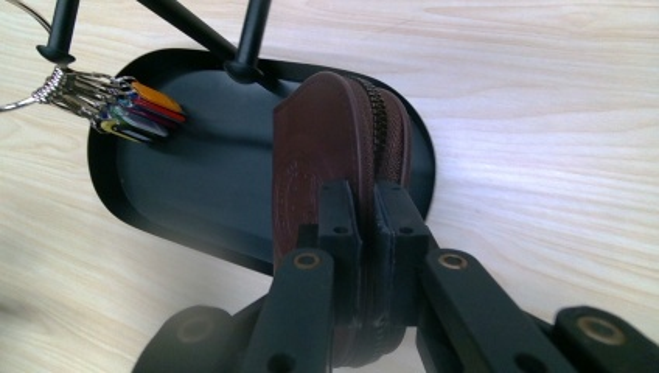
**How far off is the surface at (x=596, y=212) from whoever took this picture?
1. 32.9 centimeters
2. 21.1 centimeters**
2

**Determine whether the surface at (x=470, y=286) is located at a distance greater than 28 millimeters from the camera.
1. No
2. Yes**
2

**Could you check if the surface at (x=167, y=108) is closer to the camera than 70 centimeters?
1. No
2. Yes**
2

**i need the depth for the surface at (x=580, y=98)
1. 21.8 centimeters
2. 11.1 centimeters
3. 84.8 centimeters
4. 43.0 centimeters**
1

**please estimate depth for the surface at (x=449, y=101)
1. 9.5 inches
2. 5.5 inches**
1

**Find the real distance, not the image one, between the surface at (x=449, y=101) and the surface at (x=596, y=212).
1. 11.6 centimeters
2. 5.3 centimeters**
1

